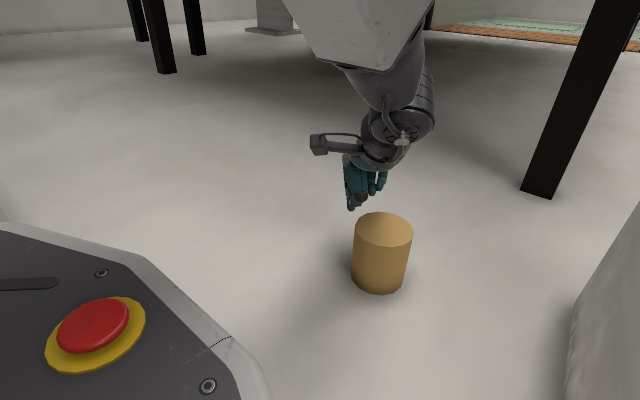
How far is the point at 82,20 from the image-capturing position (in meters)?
2.944

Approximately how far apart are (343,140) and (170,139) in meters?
0.528

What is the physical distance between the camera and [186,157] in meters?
0.932

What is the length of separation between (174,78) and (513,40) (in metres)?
3.112

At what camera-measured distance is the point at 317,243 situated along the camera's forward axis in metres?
0.642

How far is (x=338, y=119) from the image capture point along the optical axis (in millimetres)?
1225

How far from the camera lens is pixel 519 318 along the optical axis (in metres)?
0.509

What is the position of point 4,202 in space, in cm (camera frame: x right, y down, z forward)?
(-67.4, 0.5, 72.6)

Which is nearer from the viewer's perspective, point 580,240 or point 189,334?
point 189,334

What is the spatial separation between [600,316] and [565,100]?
49.4 centimetres

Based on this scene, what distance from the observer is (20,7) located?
2.623m

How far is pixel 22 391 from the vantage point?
159 mm

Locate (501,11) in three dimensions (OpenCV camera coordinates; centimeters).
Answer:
(311.5, -323.5, 583.4)

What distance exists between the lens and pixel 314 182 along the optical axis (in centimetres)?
83.6

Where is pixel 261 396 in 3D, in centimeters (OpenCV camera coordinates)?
(-2.8, 9.3, 16.1)

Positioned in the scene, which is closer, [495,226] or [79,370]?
[79,370]

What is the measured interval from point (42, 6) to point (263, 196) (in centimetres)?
324.0

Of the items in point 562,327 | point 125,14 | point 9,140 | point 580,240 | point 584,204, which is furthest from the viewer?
point 125,14

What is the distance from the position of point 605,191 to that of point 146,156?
1187 millimetres

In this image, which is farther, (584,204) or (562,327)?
(584,204)

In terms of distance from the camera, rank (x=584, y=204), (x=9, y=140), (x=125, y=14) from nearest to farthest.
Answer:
(x=584, y=204) → (x=9, y=140) → (x=125, y=14)

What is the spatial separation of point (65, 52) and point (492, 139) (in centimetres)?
247.9

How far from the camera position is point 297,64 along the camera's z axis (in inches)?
79.12
